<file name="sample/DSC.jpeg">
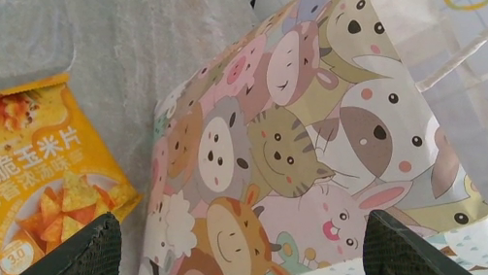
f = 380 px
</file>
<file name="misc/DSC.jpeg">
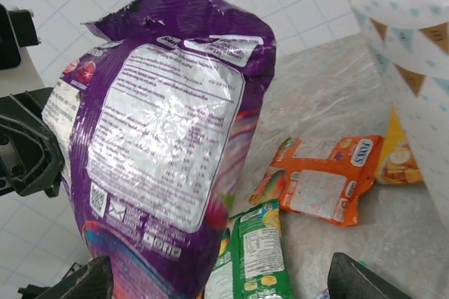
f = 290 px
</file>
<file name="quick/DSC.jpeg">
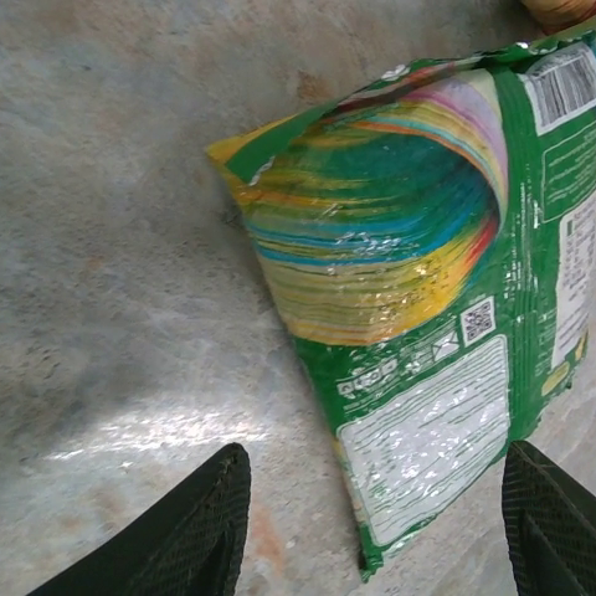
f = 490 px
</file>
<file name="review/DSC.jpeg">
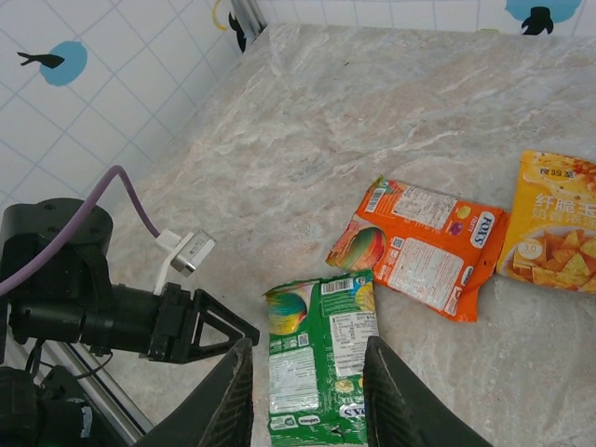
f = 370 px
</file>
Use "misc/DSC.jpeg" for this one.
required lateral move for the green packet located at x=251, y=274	right
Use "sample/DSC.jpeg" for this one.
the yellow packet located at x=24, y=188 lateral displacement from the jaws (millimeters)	left 151
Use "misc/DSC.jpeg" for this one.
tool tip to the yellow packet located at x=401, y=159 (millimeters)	310
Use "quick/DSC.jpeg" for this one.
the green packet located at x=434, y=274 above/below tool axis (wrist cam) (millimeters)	up 24
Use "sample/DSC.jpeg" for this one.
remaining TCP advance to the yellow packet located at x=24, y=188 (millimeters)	136
